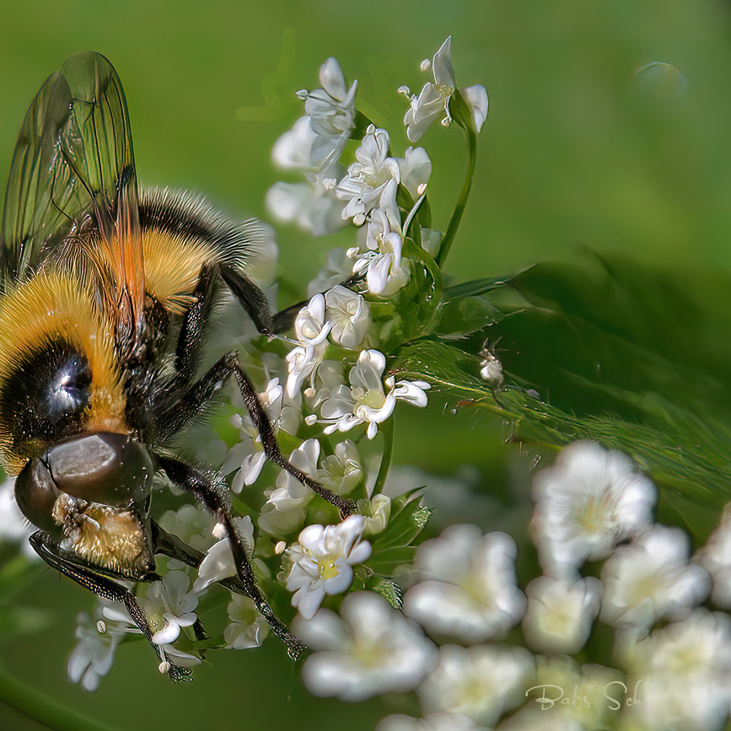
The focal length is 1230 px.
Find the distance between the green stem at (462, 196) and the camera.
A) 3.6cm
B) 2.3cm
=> A
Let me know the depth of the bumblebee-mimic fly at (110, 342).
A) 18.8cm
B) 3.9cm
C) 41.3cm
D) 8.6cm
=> B
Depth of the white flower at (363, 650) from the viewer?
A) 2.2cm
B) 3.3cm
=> B
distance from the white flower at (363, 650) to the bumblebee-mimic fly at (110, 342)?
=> 1.2cm
